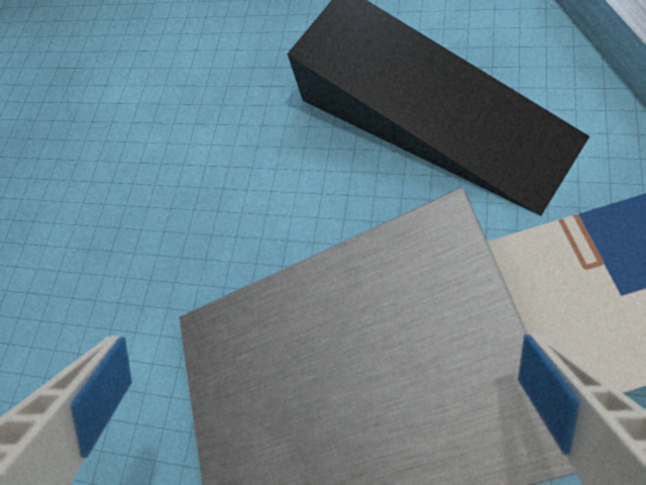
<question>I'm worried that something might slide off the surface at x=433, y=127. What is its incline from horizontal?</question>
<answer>~15 deg</answer>
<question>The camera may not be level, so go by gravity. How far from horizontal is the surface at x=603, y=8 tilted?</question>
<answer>~90 deg</answer>
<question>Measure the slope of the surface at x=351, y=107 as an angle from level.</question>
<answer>~90 deg</answer>
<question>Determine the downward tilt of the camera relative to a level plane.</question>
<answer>~65 deg</answer>
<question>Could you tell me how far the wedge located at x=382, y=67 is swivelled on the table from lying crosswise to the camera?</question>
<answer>~36 deg</answer>
